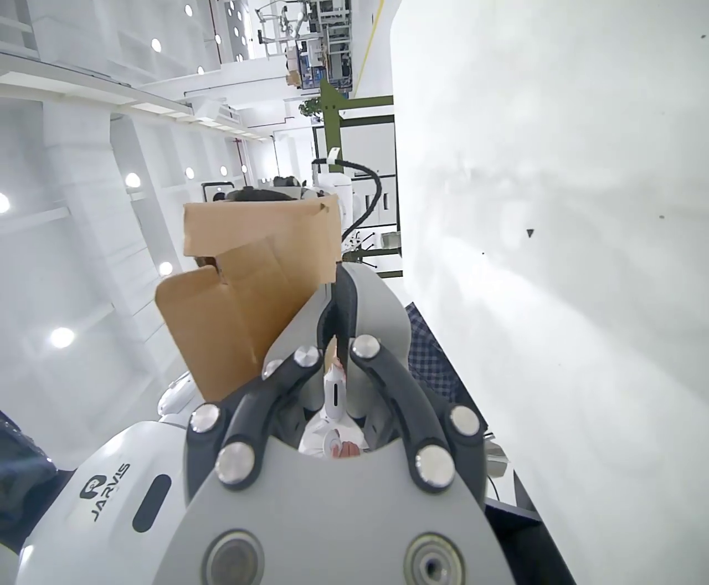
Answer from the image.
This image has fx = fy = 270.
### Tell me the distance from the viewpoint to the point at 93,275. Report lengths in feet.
13.1 ft

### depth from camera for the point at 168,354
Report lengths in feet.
15.5 ft

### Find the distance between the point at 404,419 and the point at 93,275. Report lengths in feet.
18.3 ft

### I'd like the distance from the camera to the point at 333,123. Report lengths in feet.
2.8 ft

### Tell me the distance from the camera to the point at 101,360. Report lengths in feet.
12.5 ft

